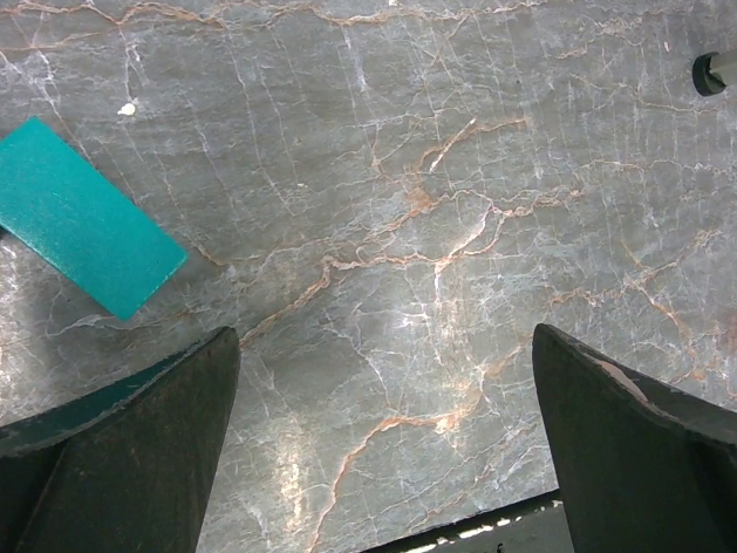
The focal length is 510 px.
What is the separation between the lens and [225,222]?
6.67 inches

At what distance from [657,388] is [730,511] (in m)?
0.037

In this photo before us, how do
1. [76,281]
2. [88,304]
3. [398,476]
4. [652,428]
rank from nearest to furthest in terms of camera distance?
[652,428] → [76,281] → [88,304] → [398,476]

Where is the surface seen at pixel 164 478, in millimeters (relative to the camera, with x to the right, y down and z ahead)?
(-41, 40, 102)

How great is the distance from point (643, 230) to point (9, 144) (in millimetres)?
268

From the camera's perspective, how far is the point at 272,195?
0.176 m

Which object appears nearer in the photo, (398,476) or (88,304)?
(88,304)

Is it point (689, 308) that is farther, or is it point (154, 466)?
point (689, 308)

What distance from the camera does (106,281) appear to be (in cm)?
13.2

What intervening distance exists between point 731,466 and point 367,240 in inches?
5.64

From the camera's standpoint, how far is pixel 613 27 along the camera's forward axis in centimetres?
24.7

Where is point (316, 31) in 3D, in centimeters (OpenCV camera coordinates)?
(-1.8, -8.8, 18.1)

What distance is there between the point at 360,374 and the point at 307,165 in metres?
0.079

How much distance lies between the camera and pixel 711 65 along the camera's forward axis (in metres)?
0.269

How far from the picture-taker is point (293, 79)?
0.583 feet

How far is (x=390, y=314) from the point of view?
0.197 meters

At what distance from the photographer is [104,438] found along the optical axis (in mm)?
81

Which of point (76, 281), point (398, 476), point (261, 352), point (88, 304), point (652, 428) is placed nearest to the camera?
point (652, 428)

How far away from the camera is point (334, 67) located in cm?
18.4

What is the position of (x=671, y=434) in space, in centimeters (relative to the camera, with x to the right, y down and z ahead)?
(4.6, 2.4, 7.4)

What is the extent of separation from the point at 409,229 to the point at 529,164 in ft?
0.227

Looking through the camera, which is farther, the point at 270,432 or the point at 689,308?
the point at 689,308
